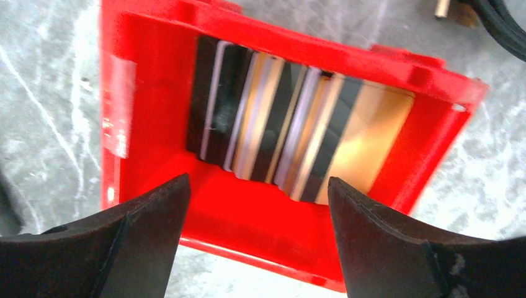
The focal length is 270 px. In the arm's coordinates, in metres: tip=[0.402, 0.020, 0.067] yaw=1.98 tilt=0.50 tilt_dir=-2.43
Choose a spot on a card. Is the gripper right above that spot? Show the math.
Card: pixel (371, 110)
Where the gripper would land: (270, 148)
Error right in the image ≈ 0.065 m
Error up in the image ≈ 0.031 m
Image right, in the arm's axes = (cos(yaw), sin(yaw)) = (cos(1.98), sin(1.98)) = (-0.398, 0.917)
Image up, in the arm's axes = (-sin(yaw), cos(yaw)) = (-0.917, -0.398)
Move = error right × image right + error up × image up = 0.065 × (-0.398, 0.917) + 0.031 × (-0.917, -0.398) = (-0.054, 0.047) m
New position = tip + move = (0.402, 0.020) + (-0.054, 0.047) = (0.348, 0.067) m
Length of the move = √((-0.054)² + 0.047²) = 0.072 m
Lined up (within 0.02 m)? 0.072 ≥ 0.02, so no
